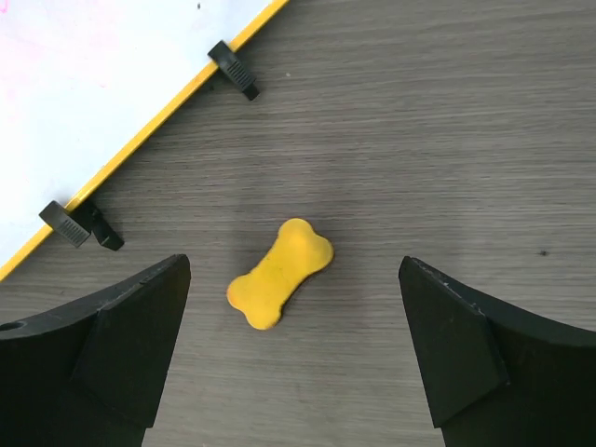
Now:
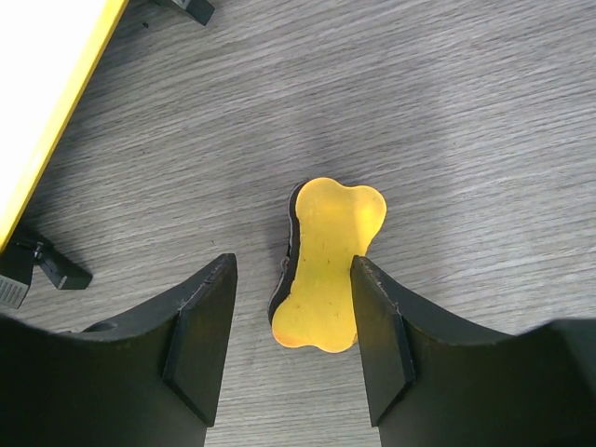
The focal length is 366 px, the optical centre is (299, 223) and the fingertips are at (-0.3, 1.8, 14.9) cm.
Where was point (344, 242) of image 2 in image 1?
[294, 262]
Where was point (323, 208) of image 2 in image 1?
[293, 238]
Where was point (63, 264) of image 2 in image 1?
[107, 229]
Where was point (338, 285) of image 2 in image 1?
[278, 285]
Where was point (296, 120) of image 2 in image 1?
[294, 172]
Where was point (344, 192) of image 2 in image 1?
[309, 234]
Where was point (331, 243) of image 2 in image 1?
[286, 260]
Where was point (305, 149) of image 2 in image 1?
[295, 191]
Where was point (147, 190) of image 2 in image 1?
[181, 193]
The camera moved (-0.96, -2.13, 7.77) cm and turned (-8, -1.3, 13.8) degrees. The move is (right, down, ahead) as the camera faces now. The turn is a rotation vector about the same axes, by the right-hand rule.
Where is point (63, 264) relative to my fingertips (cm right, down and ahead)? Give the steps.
Same point in image 1: (107, 229)
Lens distortion: small
Corrected for the turn = (107, 229) rotated by (8, 1.3, -13.8) degrees = (118, 223)
Shift in x = 118 - 63 = 55 px
Pixels from centre = 118 - 299 = -181 px
Depth = (focal length * move right - pixels from centre * move ahead) / shift = (366 * (-0.96) - (-181) * 7.77) / 55 = (-351.36 - (-1406.37)) / 55 = 1055.01 / 55 = 19.2 cm
Right of the camera: about -12.5 cm
Down from the camera: about 2.2 cm
Offset = (right, down, depth) - fingertips = (-12.5, 2.2, 19.2) - (-0.3, 1.8, 14.9) = (-12.2, 0.4, 4.3) cm
Between the fingers? no
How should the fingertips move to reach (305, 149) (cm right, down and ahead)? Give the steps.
Same point in image 1: (295, 191)
Lens distortion: small, but the shift is too small to rely on once the turn is undone
Depth by eye: about 16.7 cm
Right of the camera = (x - centre x) * depth / focal length = (305 - 299) * 16.7 / 366 = 0.3 cm
Down from the camera = (y - centre y) * depth / focal length = (149 - 223) * 16.7 / 366 = -3.4 cm
Offset = (right, down, depth) - fingertips = (0.3, -3.4, 16.7) - (-0.3, 1.8, 14.9) = (0.6, -5.2, 1.8) cm
Between the fingers? no
